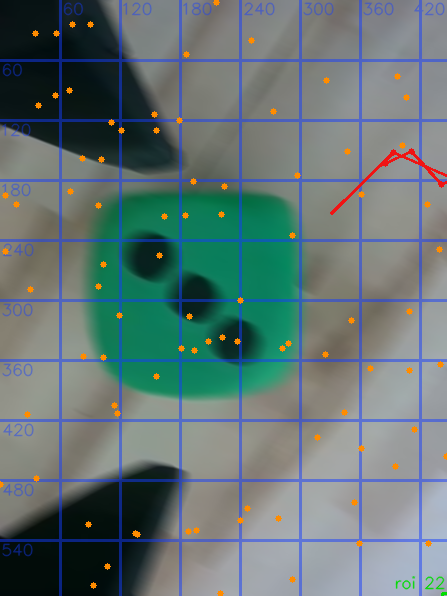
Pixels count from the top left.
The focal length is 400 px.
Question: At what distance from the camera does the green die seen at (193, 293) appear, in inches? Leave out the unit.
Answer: 5.8

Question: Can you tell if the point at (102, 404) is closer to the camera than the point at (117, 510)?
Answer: nope

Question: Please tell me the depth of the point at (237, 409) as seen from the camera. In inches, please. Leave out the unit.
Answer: 9.4

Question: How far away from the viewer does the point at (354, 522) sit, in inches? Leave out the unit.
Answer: 9.8

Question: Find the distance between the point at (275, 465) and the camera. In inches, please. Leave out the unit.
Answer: 9.6

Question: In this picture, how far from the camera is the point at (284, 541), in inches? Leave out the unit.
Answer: 9.9

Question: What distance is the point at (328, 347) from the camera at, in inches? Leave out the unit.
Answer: 9.1

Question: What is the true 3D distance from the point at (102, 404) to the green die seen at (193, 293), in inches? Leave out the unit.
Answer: 5.1

